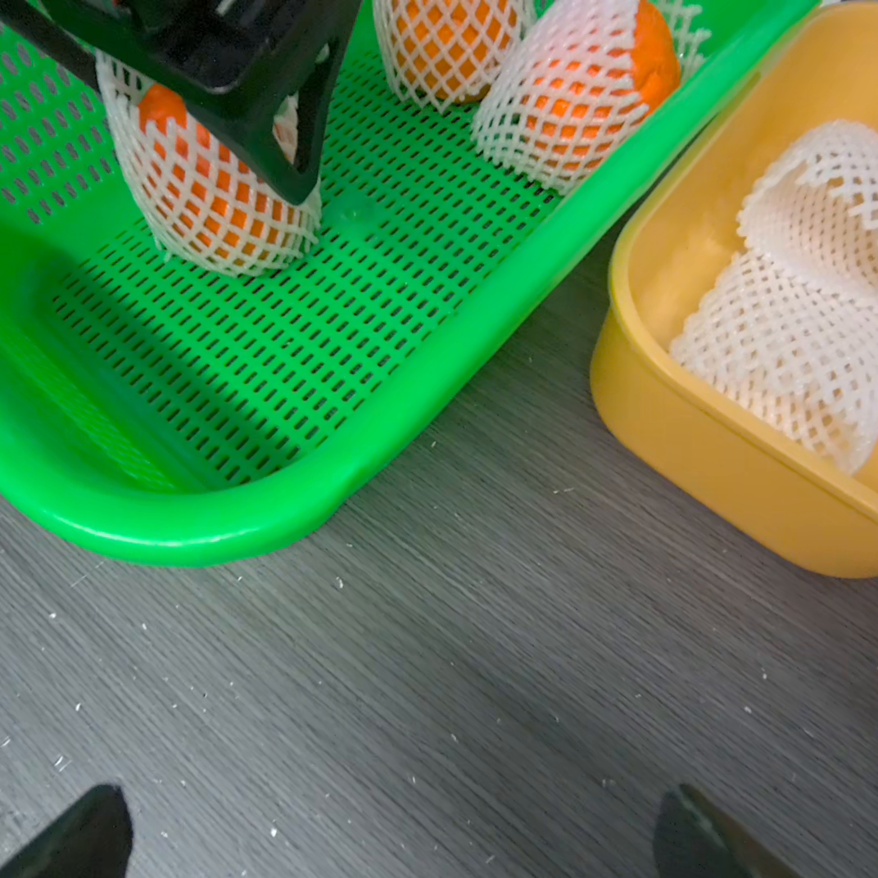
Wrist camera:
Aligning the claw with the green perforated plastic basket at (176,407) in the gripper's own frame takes 4.0 inches to the left and 0.4 inches up.
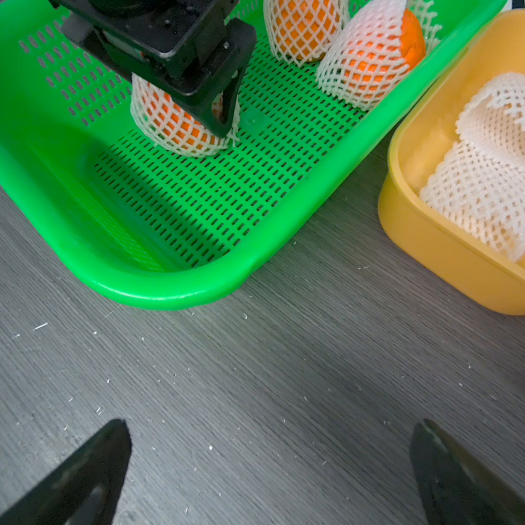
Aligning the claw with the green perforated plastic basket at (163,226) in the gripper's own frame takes 3.8 inches to the left and 0.1 inches up.
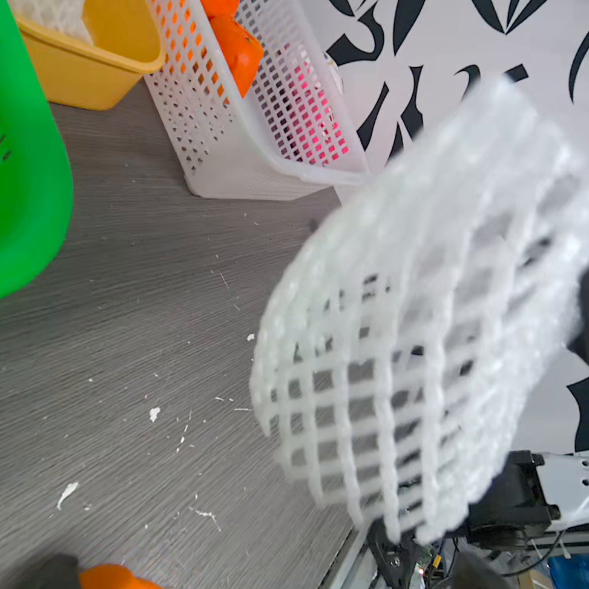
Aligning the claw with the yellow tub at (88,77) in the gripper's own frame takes 4.7 inches to the left and 4.7 inches up.
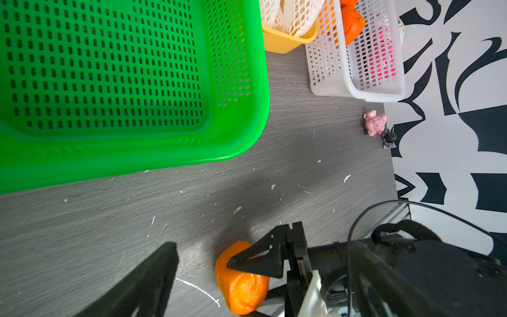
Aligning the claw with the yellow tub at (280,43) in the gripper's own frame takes 1.5 inches to the right and 4.2 inches up.
